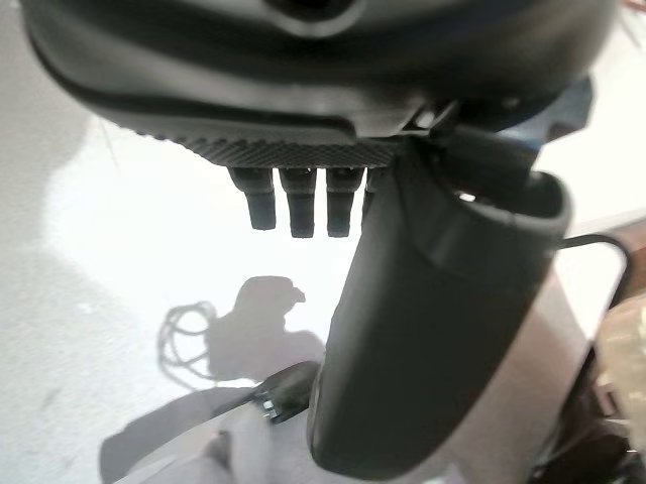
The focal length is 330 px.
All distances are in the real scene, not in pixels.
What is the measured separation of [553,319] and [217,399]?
0.610 meters

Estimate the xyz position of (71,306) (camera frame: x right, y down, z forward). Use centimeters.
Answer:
(-40.0, 10.5, 50.4)

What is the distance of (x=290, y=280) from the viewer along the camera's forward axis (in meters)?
0.581

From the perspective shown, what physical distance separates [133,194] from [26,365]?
0.981ft

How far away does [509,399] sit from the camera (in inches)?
21.55

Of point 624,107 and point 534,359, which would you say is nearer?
point 534,359

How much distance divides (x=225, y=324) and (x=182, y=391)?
0.112m

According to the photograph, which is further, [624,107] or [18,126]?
[624,107]

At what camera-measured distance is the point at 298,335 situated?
0.550 meters

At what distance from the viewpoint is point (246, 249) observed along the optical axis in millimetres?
587

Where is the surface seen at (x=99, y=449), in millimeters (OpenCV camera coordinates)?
(-319, 292, 450)

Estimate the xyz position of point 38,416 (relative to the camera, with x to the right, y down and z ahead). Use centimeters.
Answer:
(-40.5, 24.9, 45.1)

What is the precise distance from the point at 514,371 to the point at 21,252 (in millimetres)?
836

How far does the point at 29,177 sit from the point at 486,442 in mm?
882

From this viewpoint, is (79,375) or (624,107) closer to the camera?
(79,375)

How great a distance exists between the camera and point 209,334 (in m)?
0.526

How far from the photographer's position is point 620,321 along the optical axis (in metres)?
0.242

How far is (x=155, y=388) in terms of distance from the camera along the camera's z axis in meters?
0.487

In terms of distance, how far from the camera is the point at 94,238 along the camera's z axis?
545 mm

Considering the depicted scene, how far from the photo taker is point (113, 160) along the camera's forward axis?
599 mm

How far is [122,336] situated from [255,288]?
20.9 centimetres
